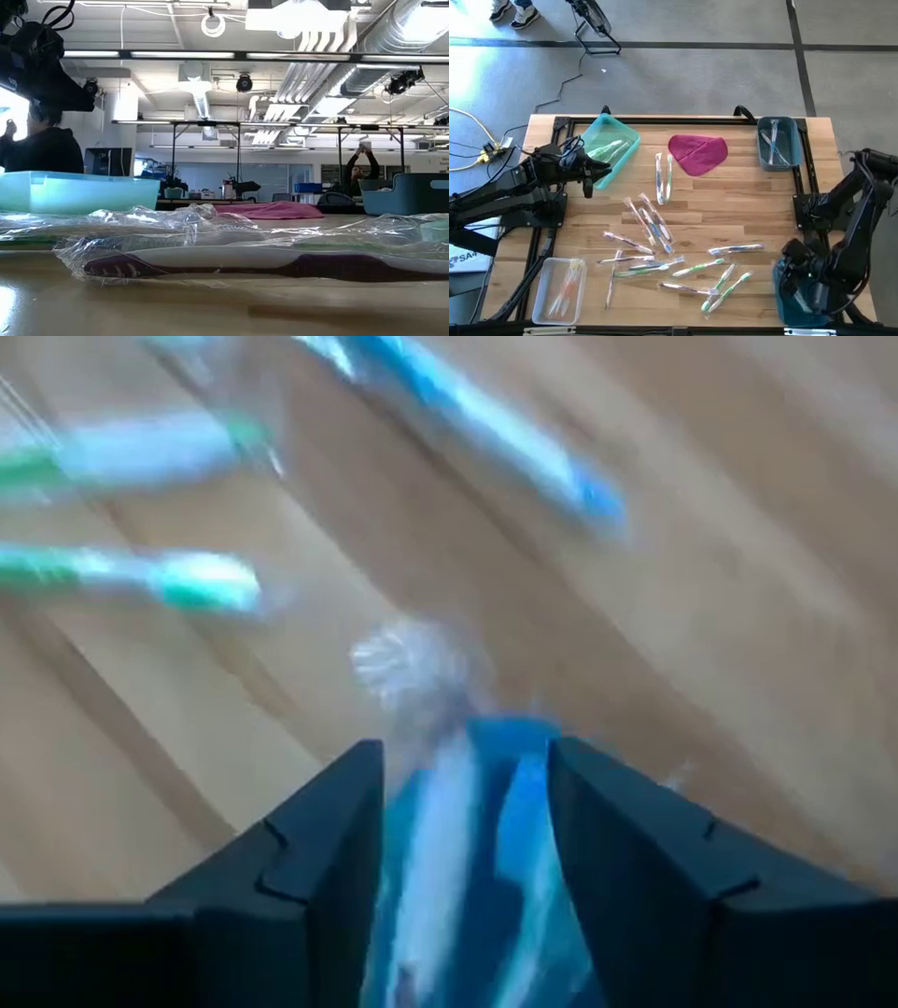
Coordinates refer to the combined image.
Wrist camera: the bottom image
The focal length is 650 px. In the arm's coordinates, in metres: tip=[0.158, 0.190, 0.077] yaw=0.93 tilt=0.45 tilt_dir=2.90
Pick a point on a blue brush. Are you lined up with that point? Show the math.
Blue brush: pixel (466, 813)
Going straight down, the gripper lands at: (505, 722)
Error right in the picture ≈ -0.012 m
Error up in the picture ≈ -0.026 m
Picture right, in the arm's axes = (cos(yaw), sin(yaw)) = (cos(0.93), sin(0.93)) = (0.598, 0.802)
Picture up, in the arm's axes = (-sin(yaw), cos(yaw)) = (-0.802, 0.598)
Move = error right × picture right + error up × picture up = -0.012 × (0.598, 0.802) + (-0.026) × (-0.802, 0.598) = (0.014, -0.025) m
New position = tip + move = (0.158, 0.190) + (0.014, -0.025) = (0.172, 0.165) m
Length of the move = √(0.014² + (-0.025)²) = 0.029 m
Lined up (within 0.02 m)? 0.029 ≥ 0.02, so no
